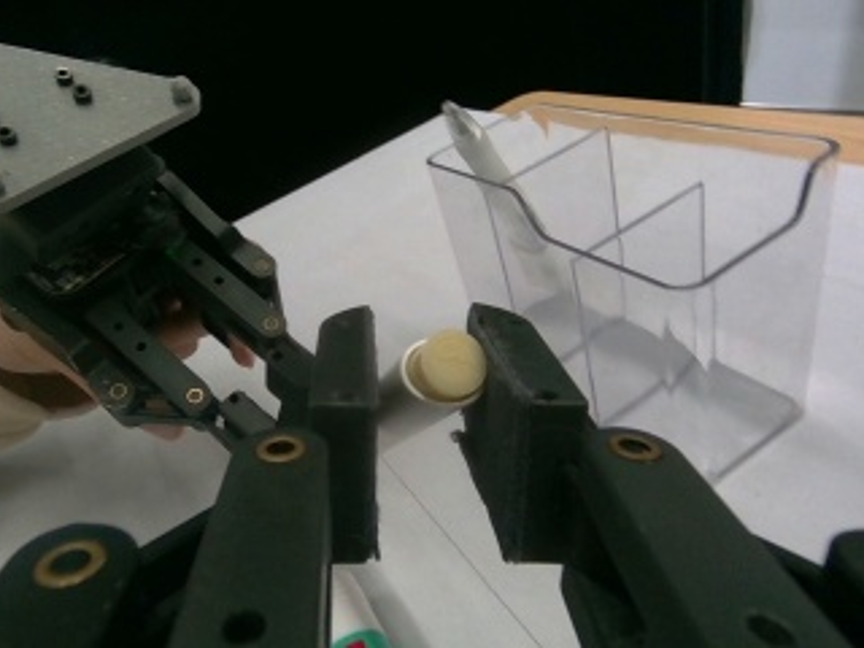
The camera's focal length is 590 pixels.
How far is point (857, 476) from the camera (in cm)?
18.4
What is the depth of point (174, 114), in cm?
16.1
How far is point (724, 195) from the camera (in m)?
0.20
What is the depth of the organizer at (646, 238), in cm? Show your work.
Real size: about 12.9 cm
Edge pixels: (460, 270), (816, 314)
Apparent size = sqrt((816 - 460)^2 + (314 - 270)^2) = 359 px
Depth = focal length * real size / apparent size = 590 * 12.9 / 359 = 21.2 cm
